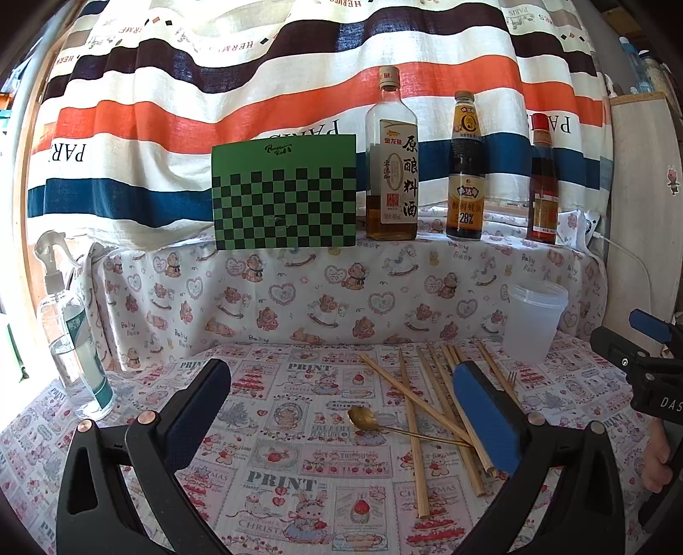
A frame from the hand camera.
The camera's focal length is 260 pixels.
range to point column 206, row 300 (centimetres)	33
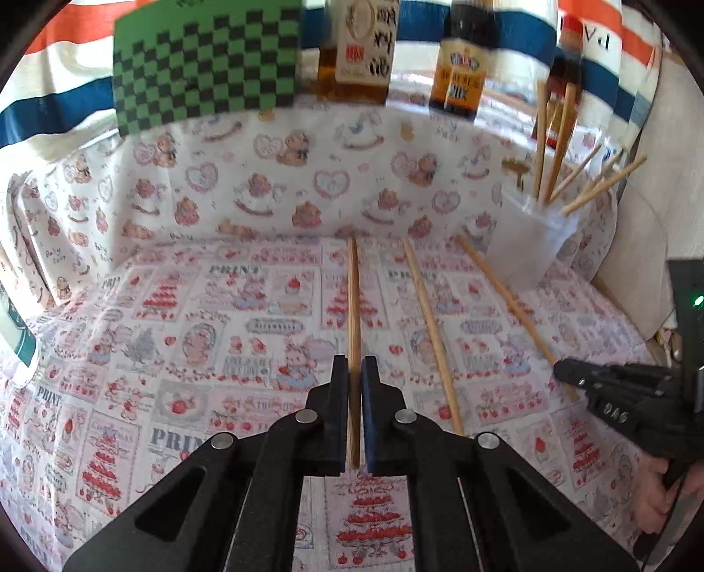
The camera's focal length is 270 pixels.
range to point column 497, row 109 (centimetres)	30
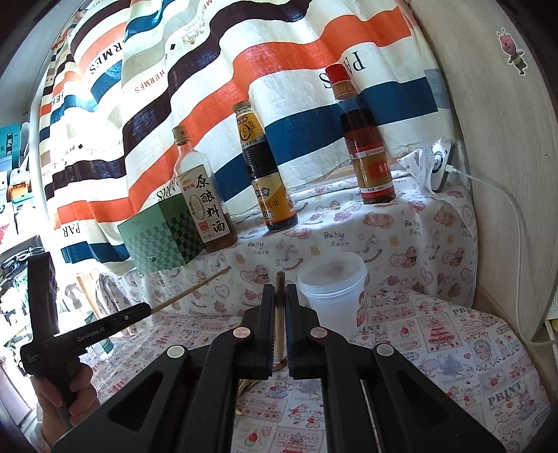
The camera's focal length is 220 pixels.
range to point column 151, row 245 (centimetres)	39
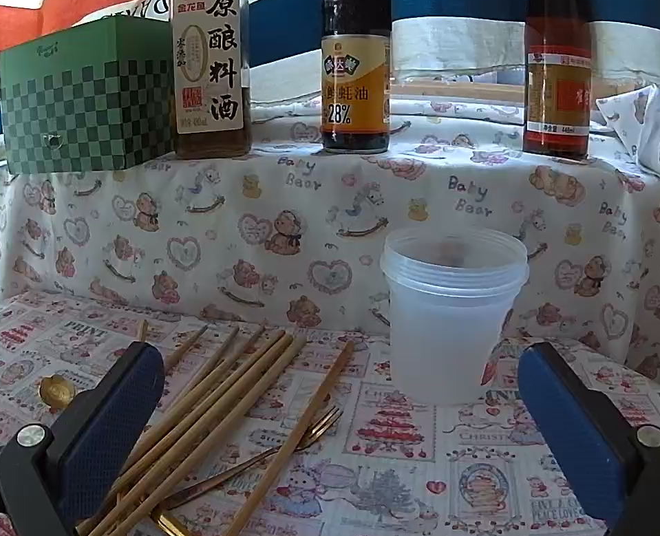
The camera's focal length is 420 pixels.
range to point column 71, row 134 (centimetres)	31
